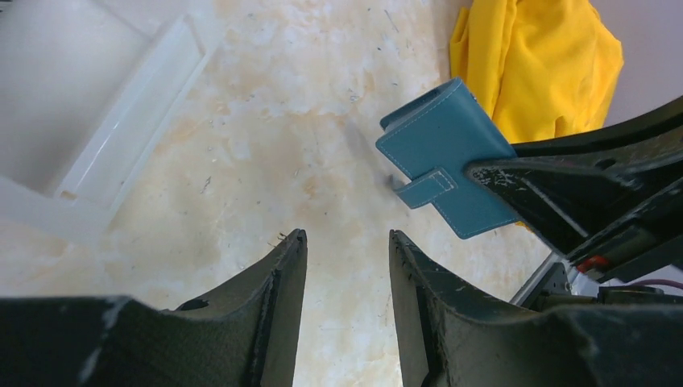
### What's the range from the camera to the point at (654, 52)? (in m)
0.513 m.

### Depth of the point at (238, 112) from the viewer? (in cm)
21.9 cm.

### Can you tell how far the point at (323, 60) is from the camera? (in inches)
10.5 in.

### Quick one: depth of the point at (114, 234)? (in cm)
17.0 cm.

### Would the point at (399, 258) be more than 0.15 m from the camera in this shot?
No.

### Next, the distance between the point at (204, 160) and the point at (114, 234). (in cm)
6.0 cm.

